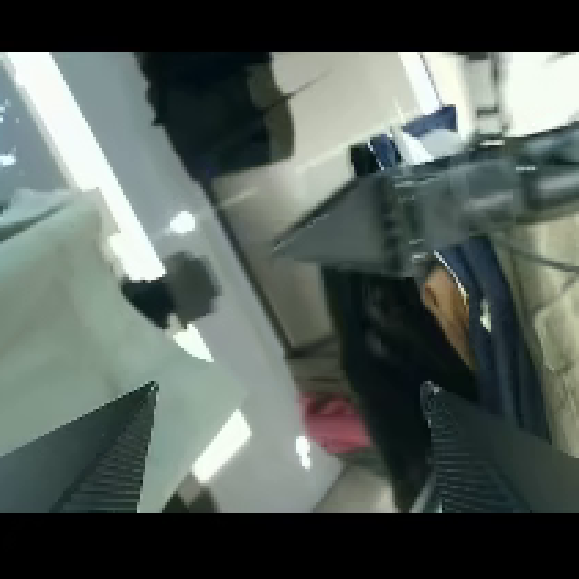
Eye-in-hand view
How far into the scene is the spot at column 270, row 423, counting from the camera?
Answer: 45.4 centimeters
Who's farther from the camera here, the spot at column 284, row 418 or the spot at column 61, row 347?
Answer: the spot at column 284, row 418
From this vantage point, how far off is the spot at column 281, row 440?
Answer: 45.8 centimeters
